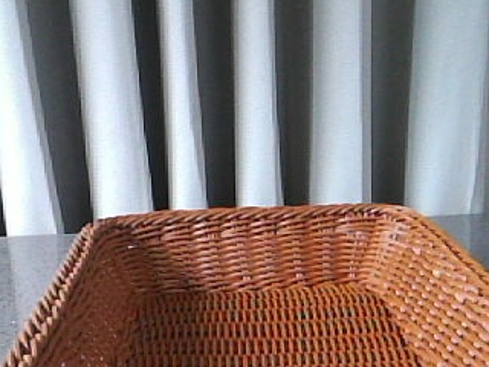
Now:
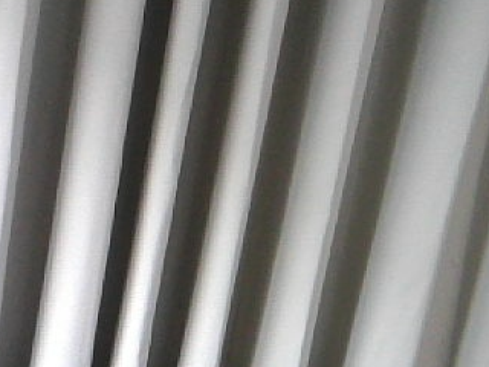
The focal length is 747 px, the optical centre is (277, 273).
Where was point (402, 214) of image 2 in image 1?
out of view
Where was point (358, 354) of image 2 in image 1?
[422, 76]
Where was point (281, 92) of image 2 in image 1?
out of view
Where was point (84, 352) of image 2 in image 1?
[136, 133]
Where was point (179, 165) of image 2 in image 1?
out of view
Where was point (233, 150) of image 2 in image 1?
out of view
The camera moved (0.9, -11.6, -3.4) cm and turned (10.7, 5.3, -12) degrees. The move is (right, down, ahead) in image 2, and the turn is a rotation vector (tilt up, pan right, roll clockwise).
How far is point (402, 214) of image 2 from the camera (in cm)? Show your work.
In image 1: out of view, so can't triangulate
Depth by eye ≈ 79.4 cm
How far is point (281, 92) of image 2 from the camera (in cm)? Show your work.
In image 1: out of view, so can't triangulate
Depth by eye ≈ 77.8 cm
